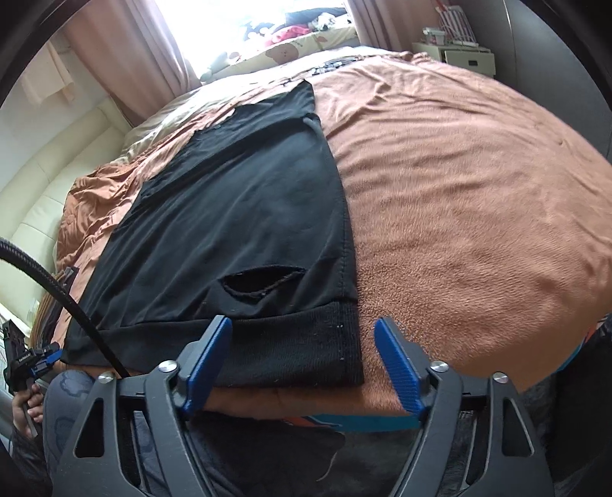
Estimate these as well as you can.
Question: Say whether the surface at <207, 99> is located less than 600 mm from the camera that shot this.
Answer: no

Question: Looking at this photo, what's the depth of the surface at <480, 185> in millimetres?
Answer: 208 mm

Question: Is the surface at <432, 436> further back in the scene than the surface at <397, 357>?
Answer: no

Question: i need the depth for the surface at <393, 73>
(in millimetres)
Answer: 447 mm

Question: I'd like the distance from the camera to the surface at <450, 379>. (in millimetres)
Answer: 64 mm

